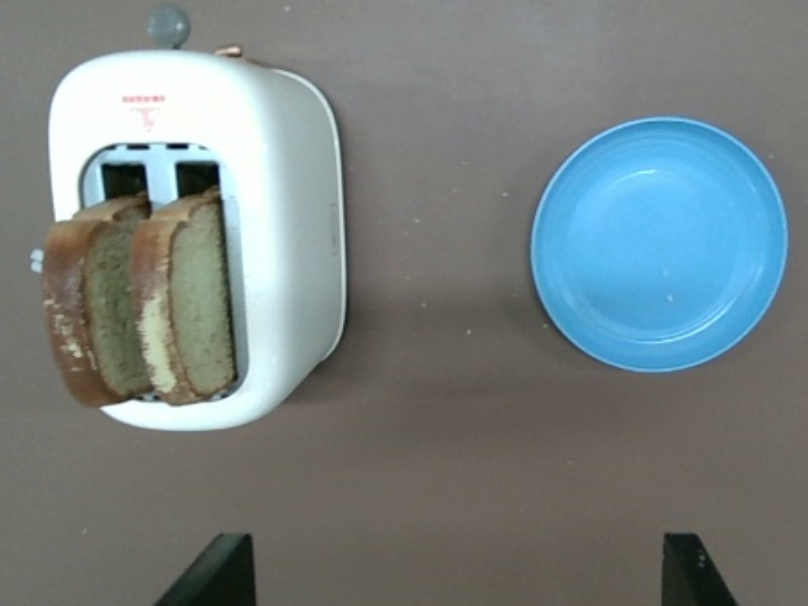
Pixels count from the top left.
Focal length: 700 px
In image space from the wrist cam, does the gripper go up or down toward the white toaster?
up
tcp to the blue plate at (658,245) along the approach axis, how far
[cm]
roughly 39.3cm
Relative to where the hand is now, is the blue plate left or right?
right
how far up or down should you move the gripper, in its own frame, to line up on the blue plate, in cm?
up by 6.0cm
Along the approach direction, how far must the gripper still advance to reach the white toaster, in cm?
roughly 24.3cm
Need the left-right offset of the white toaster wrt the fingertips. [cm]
left by 12.3cm
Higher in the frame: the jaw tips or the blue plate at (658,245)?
the blue plate at (658,245)
